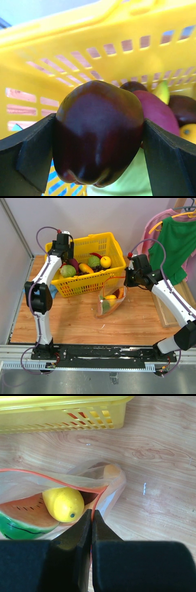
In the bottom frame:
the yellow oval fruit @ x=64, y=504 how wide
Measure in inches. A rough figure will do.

approximately 3 in

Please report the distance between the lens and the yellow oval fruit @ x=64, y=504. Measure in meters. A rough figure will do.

approximately 0.25 m

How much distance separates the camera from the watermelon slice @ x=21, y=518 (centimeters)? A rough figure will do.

approximately 24 cm

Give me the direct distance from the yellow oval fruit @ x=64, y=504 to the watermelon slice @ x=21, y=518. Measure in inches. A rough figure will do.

approximately 3 in

